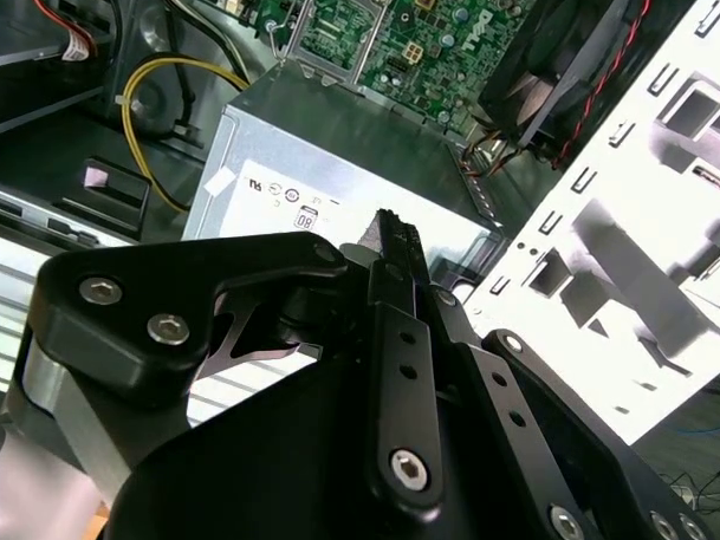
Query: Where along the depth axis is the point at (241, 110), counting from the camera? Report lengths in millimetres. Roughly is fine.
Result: 199 mm
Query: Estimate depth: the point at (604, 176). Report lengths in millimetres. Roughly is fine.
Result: 192 mm
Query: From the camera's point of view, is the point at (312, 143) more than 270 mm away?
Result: no
